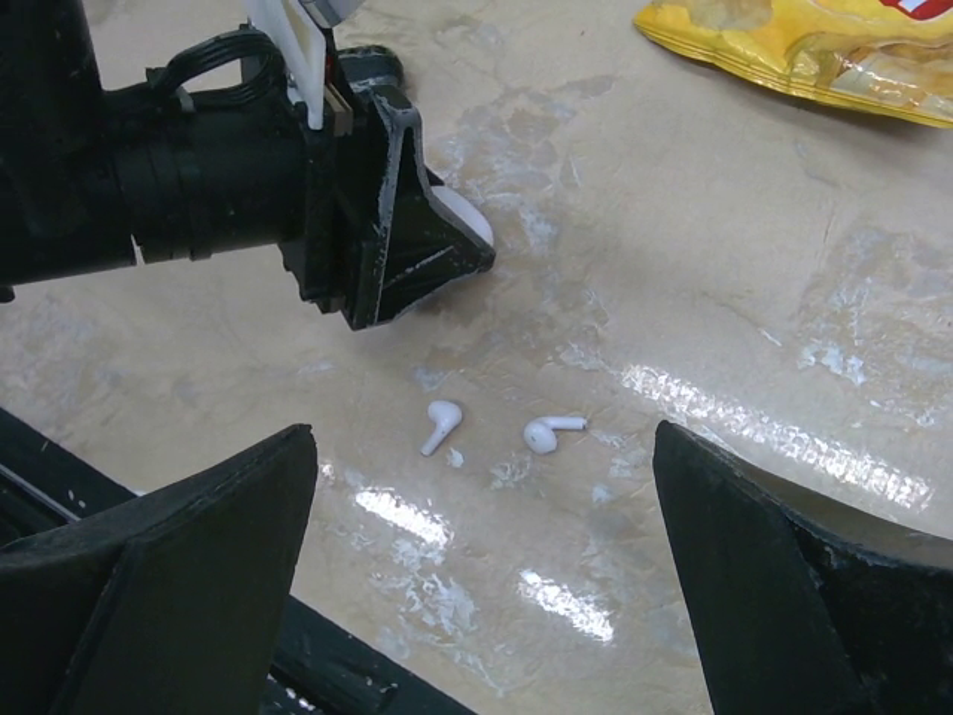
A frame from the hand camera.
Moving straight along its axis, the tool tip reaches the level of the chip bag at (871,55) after 19.1 cm.
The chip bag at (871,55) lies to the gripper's right.
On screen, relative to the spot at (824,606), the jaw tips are higher.
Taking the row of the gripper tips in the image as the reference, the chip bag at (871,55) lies above it.
